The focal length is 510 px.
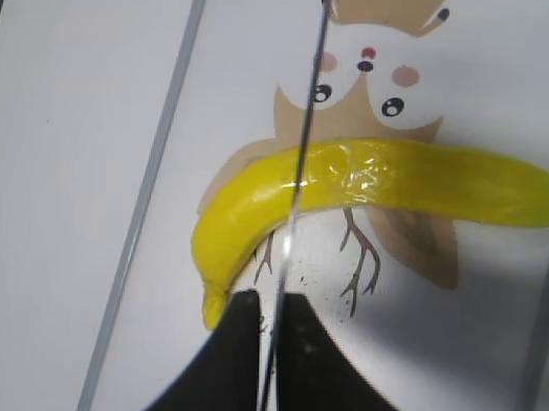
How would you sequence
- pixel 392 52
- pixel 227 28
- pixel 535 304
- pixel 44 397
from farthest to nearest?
1. pixel 44 397
2. pixel 227 28
3. pixel 392 52
4. pixel 535 304

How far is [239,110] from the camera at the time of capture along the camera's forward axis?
280 millimetres

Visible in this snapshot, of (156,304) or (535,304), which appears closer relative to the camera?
(535,304)

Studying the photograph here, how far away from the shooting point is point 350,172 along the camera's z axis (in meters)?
0.232

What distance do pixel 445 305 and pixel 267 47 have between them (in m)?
0.160

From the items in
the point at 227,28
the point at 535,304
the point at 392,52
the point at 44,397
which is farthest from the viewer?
the point at 44,397

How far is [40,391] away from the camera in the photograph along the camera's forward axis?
1.034 feet

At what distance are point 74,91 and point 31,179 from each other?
2.45 inches

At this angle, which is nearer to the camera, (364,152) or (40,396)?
(364,152)

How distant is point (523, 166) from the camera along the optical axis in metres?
0.222

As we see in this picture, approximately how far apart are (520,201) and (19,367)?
298 mm

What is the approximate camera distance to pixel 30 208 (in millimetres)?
323

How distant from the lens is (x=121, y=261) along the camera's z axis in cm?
29.9

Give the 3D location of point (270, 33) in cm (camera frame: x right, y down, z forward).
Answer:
(-0.2, -9.3, 27.6)

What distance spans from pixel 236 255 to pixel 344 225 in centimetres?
5.7

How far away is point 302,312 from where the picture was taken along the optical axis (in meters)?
0.106

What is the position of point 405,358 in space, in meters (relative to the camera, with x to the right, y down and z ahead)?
(0.063, 0.073, 0.250)

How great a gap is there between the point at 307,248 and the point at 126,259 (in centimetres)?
10.8

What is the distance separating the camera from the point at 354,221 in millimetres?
260

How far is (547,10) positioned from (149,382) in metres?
0.277

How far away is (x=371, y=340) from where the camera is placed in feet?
0.837

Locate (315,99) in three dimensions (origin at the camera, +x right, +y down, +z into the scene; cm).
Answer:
(2.2, -5.5, 26.8)

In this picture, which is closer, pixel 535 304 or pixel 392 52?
pixel 535 304
